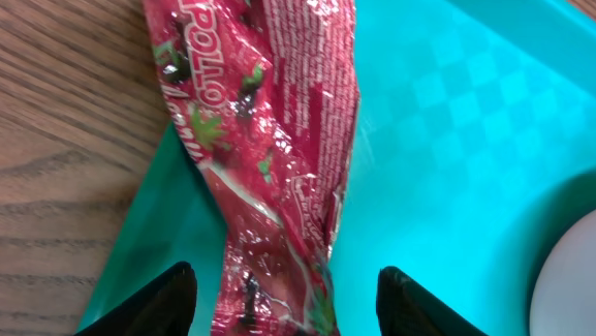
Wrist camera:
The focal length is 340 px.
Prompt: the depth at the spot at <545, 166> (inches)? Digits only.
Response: 5.8

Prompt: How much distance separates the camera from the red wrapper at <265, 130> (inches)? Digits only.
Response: 3.8

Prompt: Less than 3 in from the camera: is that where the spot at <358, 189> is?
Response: No

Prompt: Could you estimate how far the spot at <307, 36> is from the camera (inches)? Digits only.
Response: 3.4

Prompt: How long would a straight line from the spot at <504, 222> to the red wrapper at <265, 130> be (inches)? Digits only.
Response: 4.5

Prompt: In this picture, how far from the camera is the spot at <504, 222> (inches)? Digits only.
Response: 5.8

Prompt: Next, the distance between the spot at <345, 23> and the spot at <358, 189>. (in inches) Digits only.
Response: 2.5

